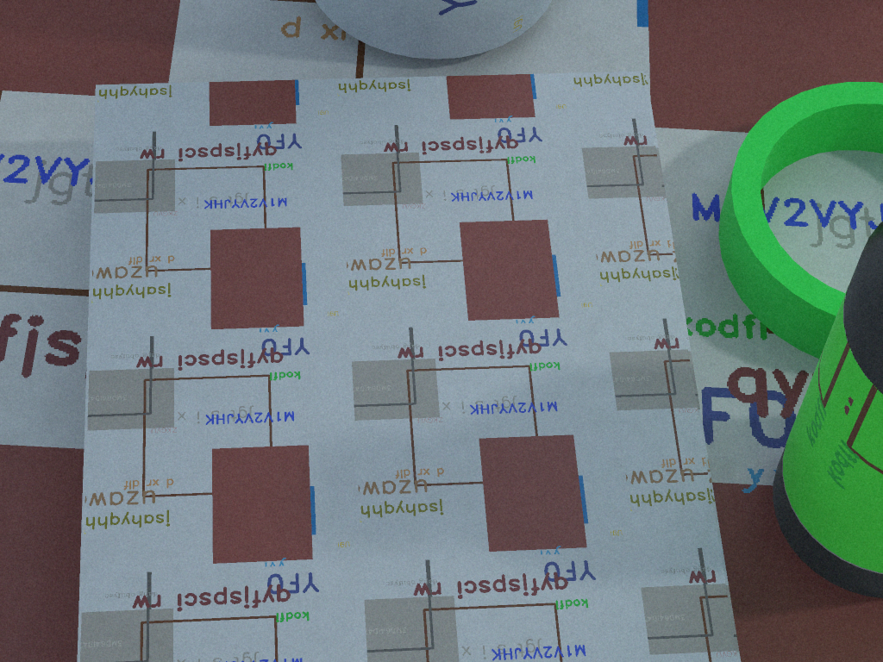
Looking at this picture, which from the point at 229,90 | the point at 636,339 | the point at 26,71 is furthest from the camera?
the point at 26,71

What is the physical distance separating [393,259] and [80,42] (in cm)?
15.3

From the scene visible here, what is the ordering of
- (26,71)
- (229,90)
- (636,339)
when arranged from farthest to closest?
(26,71) → (229,90) → (636,339)

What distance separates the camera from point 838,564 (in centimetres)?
54.6

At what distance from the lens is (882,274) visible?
46.9cm

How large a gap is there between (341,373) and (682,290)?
0.398 ft

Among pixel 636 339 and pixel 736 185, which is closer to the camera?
pixel 636 339

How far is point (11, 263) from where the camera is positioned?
0.602 metres

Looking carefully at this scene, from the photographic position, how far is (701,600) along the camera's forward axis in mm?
515

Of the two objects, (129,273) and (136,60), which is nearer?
(129,273)

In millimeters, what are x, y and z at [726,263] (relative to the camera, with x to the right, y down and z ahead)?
(89, -21, 611)

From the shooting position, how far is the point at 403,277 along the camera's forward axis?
0.566 meters

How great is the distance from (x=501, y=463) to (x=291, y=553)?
0.206 ft

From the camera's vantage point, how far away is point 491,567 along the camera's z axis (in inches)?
20.38

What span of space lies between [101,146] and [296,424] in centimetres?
11.2

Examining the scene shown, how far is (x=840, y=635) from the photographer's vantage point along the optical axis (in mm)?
547

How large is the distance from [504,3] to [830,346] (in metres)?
0.186

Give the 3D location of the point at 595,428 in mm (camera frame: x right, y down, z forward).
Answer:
(42, 27, 542)

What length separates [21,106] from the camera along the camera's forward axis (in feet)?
2.082

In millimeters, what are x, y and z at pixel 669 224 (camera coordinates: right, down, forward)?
(68, -32, 581)

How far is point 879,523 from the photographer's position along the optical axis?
1.706 ft

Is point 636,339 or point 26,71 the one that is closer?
point 636,339

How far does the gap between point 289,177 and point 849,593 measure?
20.2 cm
